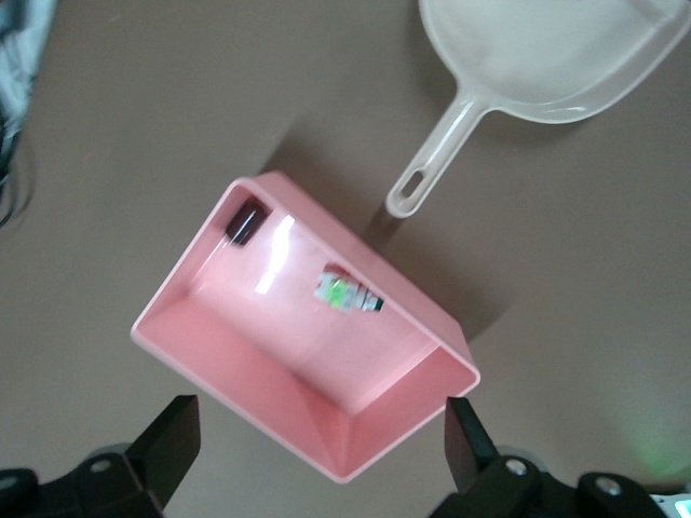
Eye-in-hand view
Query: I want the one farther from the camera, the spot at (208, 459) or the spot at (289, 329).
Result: the spot at (208, 459)
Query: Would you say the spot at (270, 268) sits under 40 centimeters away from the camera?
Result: no
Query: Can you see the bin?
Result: yes
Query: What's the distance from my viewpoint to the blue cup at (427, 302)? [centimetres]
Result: not in this picture
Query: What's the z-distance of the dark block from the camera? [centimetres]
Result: 48.4 centimeters
